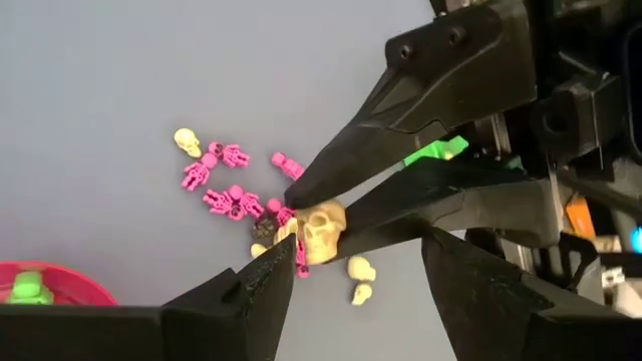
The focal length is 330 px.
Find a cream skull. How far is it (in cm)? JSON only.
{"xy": [322, 219], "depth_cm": 10.4}
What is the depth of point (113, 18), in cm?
24.9
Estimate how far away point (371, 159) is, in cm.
10.1
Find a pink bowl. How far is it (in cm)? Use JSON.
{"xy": [76, 290], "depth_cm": 19.5}
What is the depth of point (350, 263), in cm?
32.8
